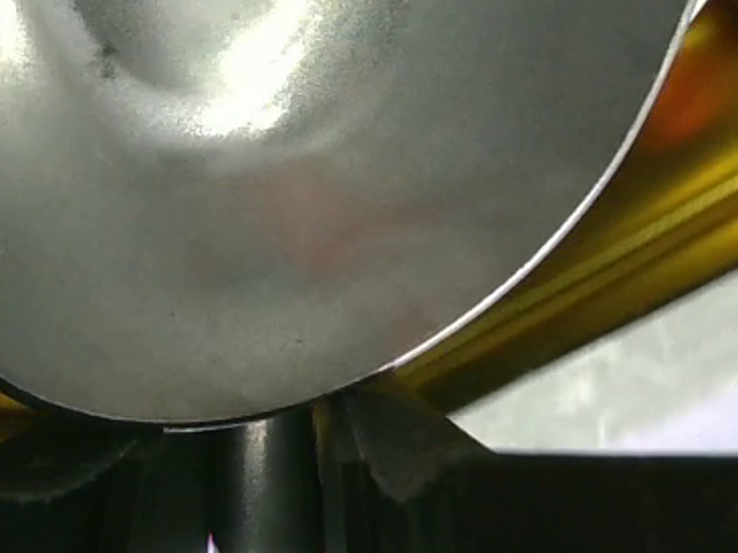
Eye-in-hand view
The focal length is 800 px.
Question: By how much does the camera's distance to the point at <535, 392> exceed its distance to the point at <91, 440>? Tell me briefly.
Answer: Just about 28 centimeters.

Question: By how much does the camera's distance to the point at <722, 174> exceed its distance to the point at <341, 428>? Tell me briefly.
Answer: Just about 8 centimeters.

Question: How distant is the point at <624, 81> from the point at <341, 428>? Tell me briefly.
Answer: It comes to 6 centimeters.

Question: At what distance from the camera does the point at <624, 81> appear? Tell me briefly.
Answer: 11 centimeters from the camera.

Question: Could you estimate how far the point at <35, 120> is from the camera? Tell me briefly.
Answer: 9 centimeters from the camera.

